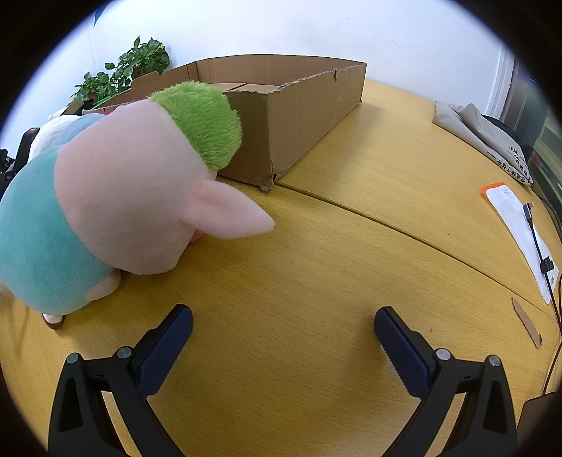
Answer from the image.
depth of the spot at x=337, y=141 (centimeters): 23
sensor-to-spot at x=178, y=245 distance (centimeters): 11
the spot at x=443, y=302 depth estimate (centimeters): 11
Distance (the spot at x=178, y=245, the spot at x=187, y=414) (centimeters): 9
spatial distance the spot at x=337, y=141 to the spot at x=390, y=193 (centimeters): 10
the spot at x=187, y=414 range from camera (centimeters): 8
the spot at x=390, y=193 distance to camera (centimeters): 18
